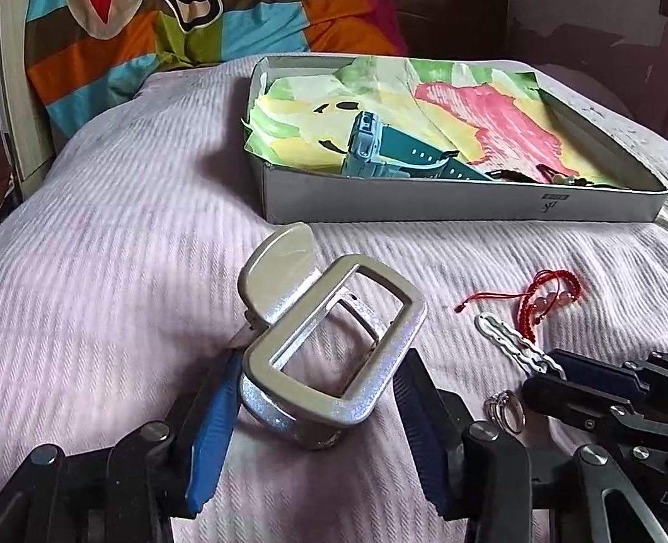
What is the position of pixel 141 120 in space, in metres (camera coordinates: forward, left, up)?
(0.257, 0.148, 0.117)

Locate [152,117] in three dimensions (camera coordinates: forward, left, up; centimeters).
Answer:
(25.7, 13.8, 11.7)

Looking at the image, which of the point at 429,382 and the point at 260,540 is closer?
the point at 260,540

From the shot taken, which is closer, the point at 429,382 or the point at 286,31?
the point at 429,382

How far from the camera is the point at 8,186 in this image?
2.706 feet

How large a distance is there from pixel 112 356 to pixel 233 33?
1.210 meters

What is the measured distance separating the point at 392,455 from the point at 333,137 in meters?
0.246

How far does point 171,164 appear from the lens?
19.8 cm

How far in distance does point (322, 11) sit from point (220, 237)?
50.35 inches

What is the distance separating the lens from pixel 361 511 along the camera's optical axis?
0.093m

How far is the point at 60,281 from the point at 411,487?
0.135 meters

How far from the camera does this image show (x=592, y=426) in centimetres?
12.3

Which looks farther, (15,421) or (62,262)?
(62,262)

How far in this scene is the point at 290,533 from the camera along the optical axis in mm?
83

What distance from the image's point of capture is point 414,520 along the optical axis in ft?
0.309

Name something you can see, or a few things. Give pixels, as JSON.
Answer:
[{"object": "teal watch", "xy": [389, 148]}]

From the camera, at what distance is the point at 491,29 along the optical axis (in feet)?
4.676

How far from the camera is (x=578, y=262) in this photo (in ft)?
0.667
